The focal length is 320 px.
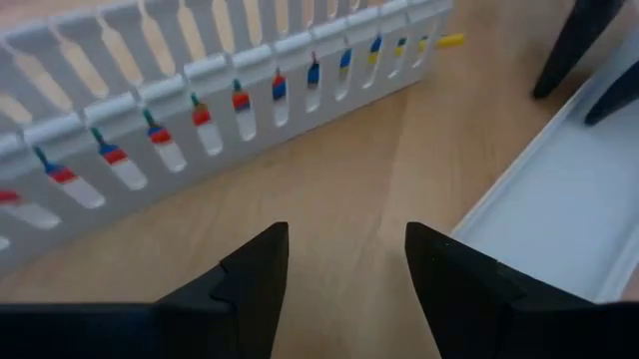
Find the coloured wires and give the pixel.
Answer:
(240, 97)

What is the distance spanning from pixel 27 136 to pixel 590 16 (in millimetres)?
218

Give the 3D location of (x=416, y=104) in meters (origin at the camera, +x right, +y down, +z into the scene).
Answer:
(0.046, -0.038, 0.157)

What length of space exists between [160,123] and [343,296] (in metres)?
0.08

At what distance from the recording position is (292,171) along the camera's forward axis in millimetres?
134

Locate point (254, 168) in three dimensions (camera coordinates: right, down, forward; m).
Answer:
(-0.028, -0.006, 0.134)

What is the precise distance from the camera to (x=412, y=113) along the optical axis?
0.504ft

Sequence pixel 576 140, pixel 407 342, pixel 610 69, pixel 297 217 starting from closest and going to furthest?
pixel 407 342
pixel 297 217
pixel 576 140
pixel 610 69

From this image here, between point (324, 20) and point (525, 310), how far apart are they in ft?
0.51

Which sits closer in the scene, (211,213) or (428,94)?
(211,213)

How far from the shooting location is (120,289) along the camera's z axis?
0.11 meters

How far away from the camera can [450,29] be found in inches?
7.42

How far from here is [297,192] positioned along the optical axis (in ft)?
0.42

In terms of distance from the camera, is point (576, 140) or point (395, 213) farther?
point (576, 140)

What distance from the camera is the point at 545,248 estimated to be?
123 mm

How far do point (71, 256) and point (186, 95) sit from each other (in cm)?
7.2

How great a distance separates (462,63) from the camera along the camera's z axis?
174 mm

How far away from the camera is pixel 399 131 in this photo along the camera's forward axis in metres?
0.15
